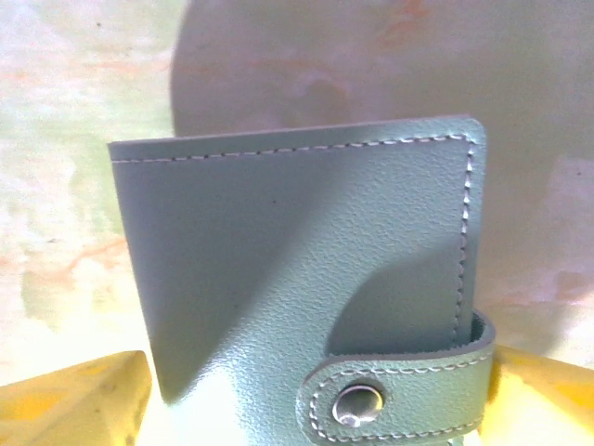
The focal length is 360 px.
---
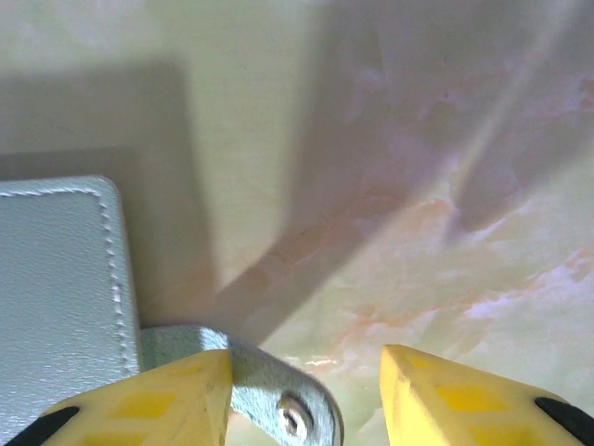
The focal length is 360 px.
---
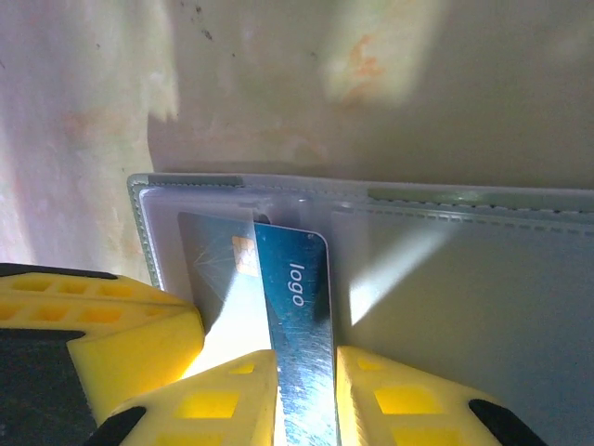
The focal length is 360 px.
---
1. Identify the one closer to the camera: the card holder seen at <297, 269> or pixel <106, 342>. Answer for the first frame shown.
the card holder seen at <297, 269>
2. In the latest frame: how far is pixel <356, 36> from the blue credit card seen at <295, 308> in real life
0.065 meters
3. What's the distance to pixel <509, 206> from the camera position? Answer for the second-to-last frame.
0.104 meters
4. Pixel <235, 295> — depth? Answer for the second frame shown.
0.101 meters
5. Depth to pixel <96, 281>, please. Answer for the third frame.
0.125 meters
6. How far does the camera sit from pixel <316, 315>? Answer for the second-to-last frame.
0.105 meters
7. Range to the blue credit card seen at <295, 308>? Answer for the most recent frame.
0.095 meters
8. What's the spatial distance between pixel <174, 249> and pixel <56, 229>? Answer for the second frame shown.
0.029 meters
